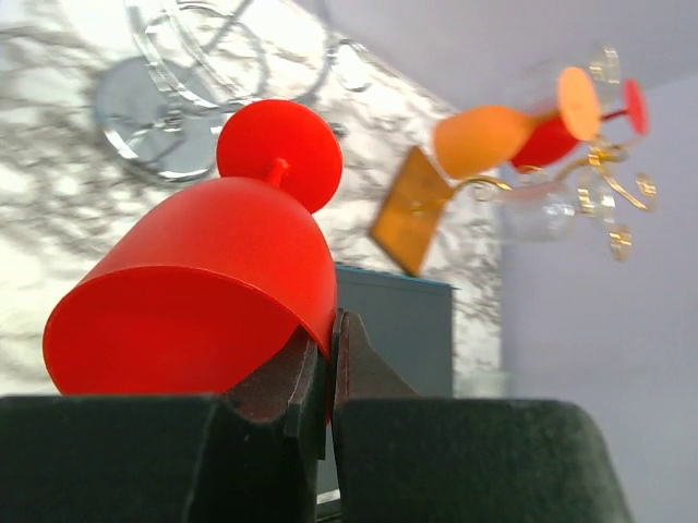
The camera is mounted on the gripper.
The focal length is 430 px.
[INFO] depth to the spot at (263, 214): 13.1 centimeters
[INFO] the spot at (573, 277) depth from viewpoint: 85.6 centimeters
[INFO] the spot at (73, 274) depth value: 41.7 centimeters
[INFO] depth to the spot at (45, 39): 42.2 centimeters
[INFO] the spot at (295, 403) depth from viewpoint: 7.1 centimeters
